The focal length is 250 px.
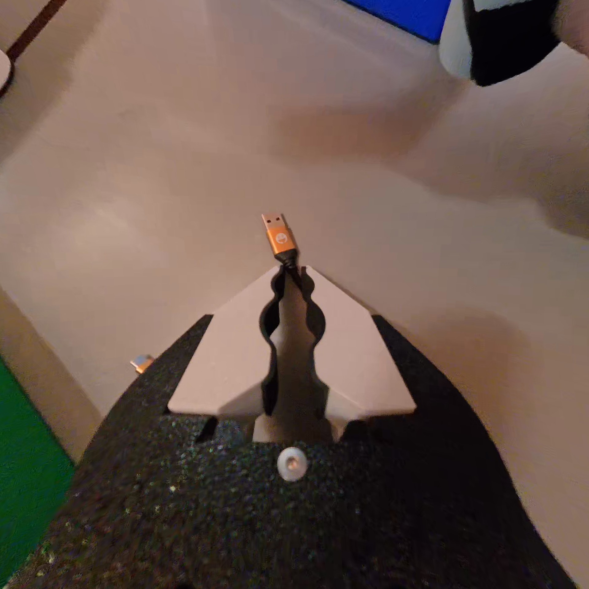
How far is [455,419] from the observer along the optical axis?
6.2cm

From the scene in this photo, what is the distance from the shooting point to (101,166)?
197 mm

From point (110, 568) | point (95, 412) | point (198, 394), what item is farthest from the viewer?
point (95, 412)

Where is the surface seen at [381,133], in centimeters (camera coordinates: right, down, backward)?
(5.7, -10.6, -16.3)

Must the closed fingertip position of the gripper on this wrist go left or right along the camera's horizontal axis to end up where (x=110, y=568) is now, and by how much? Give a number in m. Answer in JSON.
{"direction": "left", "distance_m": 0.028}

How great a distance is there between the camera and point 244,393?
68 mm

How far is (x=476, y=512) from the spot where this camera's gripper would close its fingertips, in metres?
0.125

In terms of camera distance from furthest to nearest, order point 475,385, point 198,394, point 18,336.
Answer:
point 18,336 → point 475,385 → point 198,394

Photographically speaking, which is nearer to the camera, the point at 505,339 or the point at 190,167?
the point at 505,339

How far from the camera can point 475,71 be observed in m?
0.090

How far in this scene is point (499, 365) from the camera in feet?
0.421

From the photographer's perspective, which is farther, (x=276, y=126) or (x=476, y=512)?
(x=276, y=126)

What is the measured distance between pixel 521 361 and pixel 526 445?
0.040 meters

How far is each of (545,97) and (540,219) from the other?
7.9cm

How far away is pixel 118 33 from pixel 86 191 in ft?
0.502

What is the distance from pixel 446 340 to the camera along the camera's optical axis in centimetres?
13.5

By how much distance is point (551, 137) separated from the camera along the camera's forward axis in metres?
0.144

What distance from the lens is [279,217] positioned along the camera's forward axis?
162mm

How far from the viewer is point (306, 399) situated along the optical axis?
5.56 inches

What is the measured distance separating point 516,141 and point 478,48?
0.308 feet

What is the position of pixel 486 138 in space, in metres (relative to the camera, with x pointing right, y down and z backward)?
(0.117, -0.095, -0.150)

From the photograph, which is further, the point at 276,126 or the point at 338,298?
the point at 276,126

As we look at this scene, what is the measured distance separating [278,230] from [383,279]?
0.072 meters

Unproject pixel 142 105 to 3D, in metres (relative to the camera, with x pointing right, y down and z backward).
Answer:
(-0.123, -0.154, -0.201)

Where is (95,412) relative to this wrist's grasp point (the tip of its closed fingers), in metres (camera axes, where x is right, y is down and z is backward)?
(-0.130, 0.091, -0.008)

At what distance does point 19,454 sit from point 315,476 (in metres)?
0.194

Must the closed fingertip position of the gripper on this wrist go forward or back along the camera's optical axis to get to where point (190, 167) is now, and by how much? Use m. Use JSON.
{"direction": "forward", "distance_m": 0.030}
